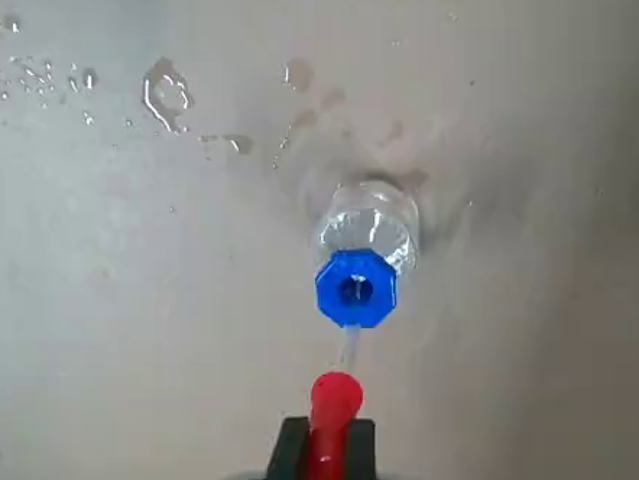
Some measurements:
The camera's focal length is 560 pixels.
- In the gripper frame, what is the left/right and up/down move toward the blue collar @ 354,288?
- right 0.2 inches; up 1.0 inches
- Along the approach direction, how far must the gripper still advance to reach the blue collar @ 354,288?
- 3.8 inches
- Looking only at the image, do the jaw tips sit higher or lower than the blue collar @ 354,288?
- lower
